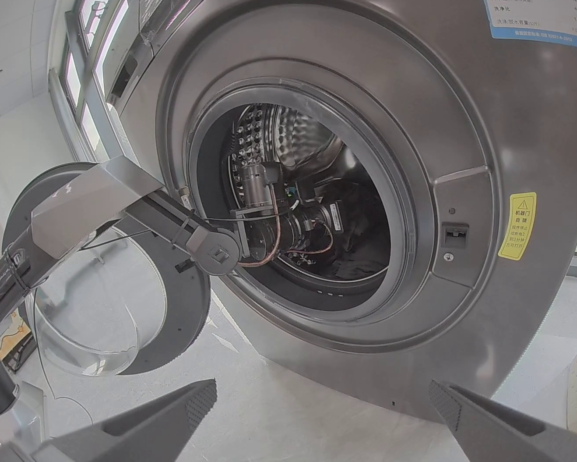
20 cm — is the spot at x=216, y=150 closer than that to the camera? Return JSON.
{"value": false}
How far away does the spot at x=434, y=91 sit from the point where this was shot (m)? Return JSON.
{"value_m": 0.115}
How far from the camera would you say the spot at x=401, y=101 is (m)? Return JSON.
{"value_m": 0.133}
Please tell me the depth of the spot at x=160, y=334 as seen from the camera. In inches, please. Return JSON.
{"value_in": 15.7}
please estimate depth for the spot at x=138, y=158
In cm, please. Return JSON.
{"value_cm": 39.0}
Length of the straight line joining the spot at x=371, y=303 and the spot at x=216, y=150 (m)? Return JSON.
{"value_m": 0.285}
